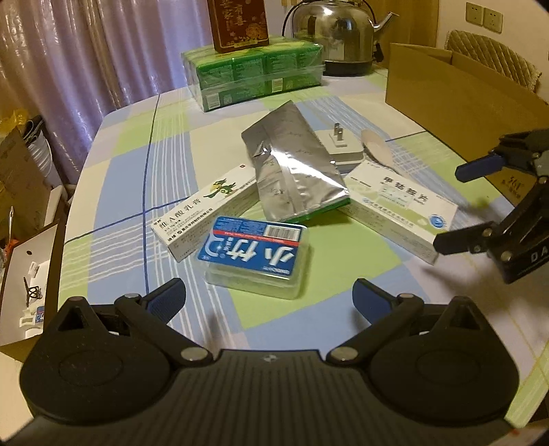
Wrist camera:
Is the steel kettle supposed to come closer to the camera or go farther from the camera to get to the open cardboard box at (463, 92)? closer
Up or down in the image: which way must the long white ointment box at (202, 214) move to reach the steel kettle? up
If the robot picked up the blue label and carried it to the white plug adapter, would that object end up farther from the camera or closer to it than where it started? farther
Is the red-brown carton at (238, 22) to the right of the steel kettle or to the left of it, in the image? left
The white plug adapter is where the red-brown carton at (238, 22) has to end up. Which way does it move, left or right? right
